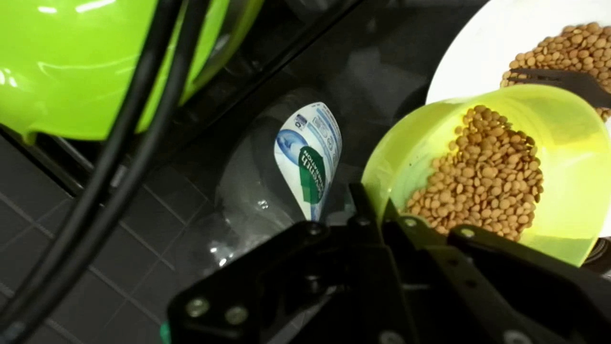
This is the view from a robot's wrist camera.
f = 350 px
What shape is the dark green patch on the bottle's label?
A rounded oval
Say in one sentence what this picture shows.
A dark gripper is by a yellow-green bowl of brown lentils, with a clear bottle, a white plate and a bright green object around it.
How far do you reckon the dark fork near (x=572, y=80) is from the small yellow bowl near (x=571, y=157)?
8.7 cm.
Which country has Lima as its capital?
Lima is the capital of Peru.
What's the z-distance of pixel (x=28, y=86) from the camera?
16.2 cm.
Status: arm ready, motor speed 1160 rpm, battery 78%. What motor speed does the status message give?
1160 rpm
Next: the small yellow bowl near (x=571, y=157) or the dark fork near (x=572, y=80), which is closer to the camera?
The small yellow bowl.
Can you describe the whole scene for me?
A black gripper with visible screws reaches in from the bottom, next to a yellow-green bowl holding brown lentils. Behind the bowl is a white plate with more lentils and a dark utensil on it, and a clear bottle with a blue, white and green label is in the middle. A shiny lime-green object and black cables are on the left, over dark surfaces.
